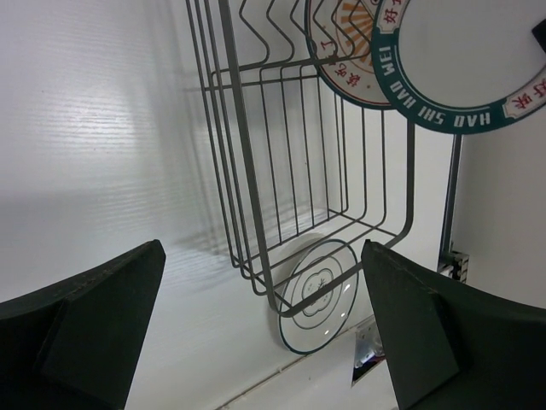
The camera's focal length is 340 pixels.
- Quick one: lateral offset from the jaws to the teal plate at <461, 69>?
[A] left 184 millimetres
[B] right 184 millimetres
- B
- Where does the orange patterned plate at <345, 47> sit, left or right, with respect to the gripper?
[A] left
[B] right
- B
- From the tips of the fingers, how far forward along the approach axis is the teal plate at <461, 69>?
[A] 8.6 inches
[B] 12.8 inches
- A
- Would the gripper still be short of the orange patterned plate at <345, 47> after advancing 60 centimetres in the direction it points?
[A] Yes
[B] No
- B
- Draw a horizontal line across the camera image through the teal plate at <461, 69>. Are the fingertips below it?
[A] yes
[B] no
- A
